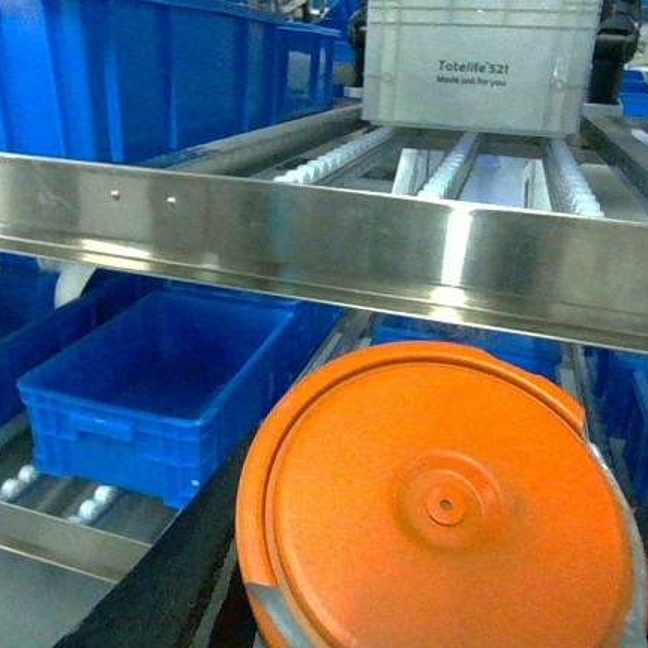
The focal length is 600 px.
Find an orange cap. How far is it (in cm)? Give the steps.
Location: (350, 453)
Edges: (237, 495), (621, 495)
Size in the image = 621 - 237 = 384 px
Physical size: about 4.2 cm
Depth = focal length * physical size / size in the image = 600 * 4.2 / 384 = 6.6 cm
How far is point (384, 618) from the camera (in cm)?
6.1
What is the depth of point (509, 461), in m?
0.069
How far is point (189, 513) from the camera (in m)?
0.069
